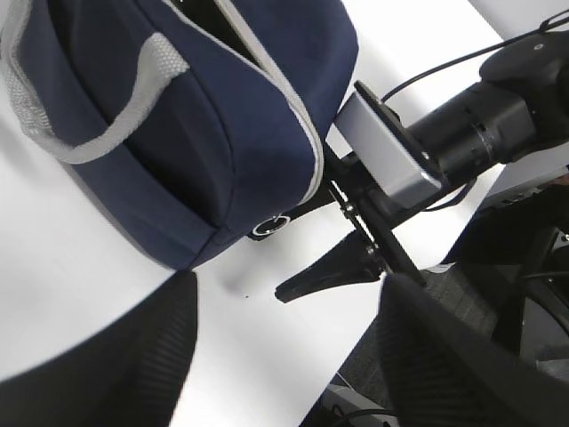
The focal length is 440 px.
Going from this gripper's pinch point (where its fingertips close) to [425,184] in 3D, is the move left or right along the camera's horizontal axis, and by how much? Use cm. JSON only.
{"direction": "right", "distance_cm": 7.0}

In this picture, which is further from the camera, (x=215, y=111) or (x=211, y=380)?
(x=211, y=380)

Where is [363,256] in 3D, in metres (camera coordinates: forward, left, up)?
(0.256, -0.046, -0.034)

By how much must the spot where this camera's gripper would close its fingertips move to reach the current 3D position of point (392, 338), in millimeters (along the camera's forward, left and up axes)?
(-13, -24, -2)

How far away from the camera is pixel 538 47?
245 millimetres

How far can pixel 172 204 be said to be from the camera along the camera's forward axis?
0.851 feet

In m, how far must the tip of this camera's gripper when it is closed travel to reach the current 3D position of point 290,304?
0.256

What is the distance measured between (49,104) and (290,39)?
16.7 cm

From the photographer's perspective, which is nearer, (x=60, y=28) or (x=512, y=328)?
(x=60, y=28)

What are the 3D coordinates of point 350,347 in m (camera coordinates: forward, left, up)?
(0.379, -0.057, -0.128)

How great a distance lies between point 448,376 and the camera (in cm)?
7.7

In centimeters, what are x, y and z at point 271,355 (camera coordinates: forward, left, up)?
(35.0, 1.0, -12.5)

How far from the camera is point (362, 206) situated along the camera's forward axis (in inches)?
10.03

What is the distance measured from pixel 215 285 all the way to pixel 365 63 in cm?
30.5

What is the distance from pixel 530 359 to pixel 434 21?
0.415 metres

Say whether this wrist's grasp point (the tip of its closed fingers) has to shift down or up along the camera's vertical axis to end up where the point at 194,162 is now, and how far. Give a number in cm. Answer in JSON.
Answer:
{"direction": "up", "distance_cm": 5.0}

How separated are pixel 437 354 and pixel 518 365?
1.3 cm

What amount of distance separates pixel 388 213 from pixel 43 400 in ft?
0.706

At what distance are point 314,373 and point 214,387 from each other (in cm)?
8.3

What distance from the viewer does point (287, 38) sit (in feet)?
0.697

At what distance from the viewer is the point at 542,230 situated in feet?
1.696

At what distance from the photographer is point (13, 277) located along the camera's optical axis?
0.991ft

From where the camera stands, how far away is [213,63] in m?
0.184

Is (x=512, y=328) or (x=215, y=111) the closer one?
(x=215, y=111)

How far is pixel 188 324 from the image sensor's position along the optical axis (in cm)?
10.7

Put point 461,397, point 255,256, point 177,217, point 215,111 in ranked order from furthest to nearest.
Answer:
point 255,256 → point 177,217 → point 215,111 → point 461,397

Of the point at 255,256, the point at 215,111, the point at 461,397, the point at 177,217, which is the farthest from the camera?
the point at 255,256
